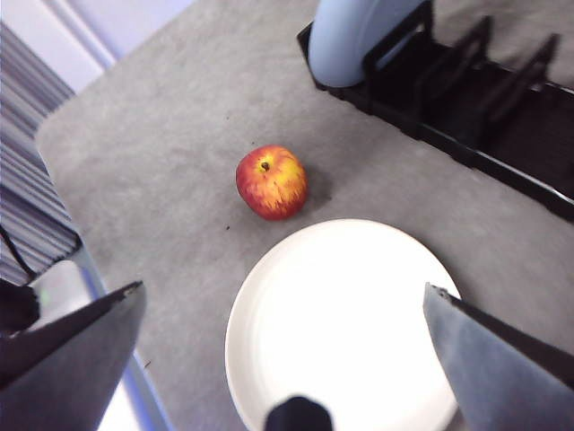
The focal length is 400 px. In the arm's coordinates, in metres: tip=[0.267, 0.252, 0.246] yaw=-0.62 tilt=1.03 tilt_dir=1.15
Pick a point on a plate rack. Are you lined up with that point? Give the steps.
Plate rack: pixel (502, 117)
Where the gripper would land if lowered straight down: (382, 416)
Offset right in the image: about 0.147 m
Offset up in the image: about 0.243 m
Image right, in the arm's axes = (cos(yaw), sin(yaw)) = (cos(-0.62), sin(-0.62)) = (0.814, -0.581)
Image up, in the arm's axes = (-sin(yaw), cos(yaw)) = (0.581, 0.814)
Move = offset right * image right + offset up * image up = 0.147 * (0.814, -0.581) + 0.243 * (0.581, 0.814) = (0.261, 0.112) m
Goal = tip + move = (0.267, 0.252) + (0.261, 0.112) = (0.528, 0.364) m
Distance to move = sqrt(0.261^2 + 0.112^2) = 0.284 m
Lined up (within 0.02 m)? 0.284 >= 0.02, so no
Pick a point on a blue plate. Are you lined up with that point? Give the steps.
Blue plate: pixel (359, 31)
Where the gripper would land if lowered straight down: (382, 416)
Offset right in the image: about 0.032 m (measured parallel to the ground, though from here the point appears left of the landing spot)
Offset up in the image: about 0.294 m
Image right, in the arm's axes = (cos(yaw), sin(yaw)) = (cos(-0.62), sin(-0.62)) = (0.814, -0.581)
Image up, in the arm's axes = (-sin(yaw), cos(yaw)) = (0.581, 0.814)
Move = offset right * image right + offset up * image up = 0.032 * (0.814, -0.581) + 0.294 * (0.581, 0.814) = (0.197, 0.221) m
Goal = tip + move = (0.267, 0.252) + (0.197, 0.221) = (0.464, 0.473) m
Distance to move = sqrt(0.197^2 + 0.221^2) = 0.296 m
Lined up (within 0.02 m)? 0.296 >= 0.02, so no
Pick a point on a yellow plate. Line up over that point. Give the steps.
Yellow plate: pixel (341, 314)
Where the gripper would land if lowered straight down: (382, 416)
Offset right in the image: about -0.026 m
Offset up in the image: about 0.082 m
Image right, in the arm's axes = (cos(yaw), sin(yaw)) = (cos(-0.62), sin(-0.62)) = (0.814, -0.581)
Image up, in the arm's axes = (-sin(yaw), cos(yaw)) = (0.581, 0.814)
Move = offset right * image right + offset up * image up = -0.026 * (0.814, -0.581) + 0.082 * (0.581, 0.814) = (0.026, 0.082) m
Goal = tip + move = (0.267, 0.252) + (0.026, 0.082) = (0.293, 0.334) m
Distance to move = sqrt(0.026^2 + 0.082^2) = 0.086 m
Lined up to begin with (within 0.02 m)? 0.086 >= 0.02, so no
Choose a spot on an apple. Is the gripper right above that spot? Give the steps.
Apple: pixel (272, 182)
Where the gripper would land if lowered straight down: (382, 416)
Offset right in the image: about -0.073 m
Offset up in the image: about 0.195 m
Image right, in the arm's axes = (cos(yaw), sin(yaw)) = (cos(-0.62), sin(-0.62)) = (0.814, -0.581)
Image up, in the arm's axes = (-sin(yaw), cos(yaw)) = (0.581, 0.814)
Move = offset right * image right + offset up * image up = -0.073 * (0.814, -0.581) + 0.195 * (0.581, 0.814) = (0.054, 0.201) m
Goal = tip + move = (0.267, 0.252) + (0.054, 0.201) = (0.321, 0.453) m
Distance to move = sqrt(0.054^2 + 0.201^2) = 0.208 m
Lined up (within 0.02 m)? 0.208 >= 0.02, so no
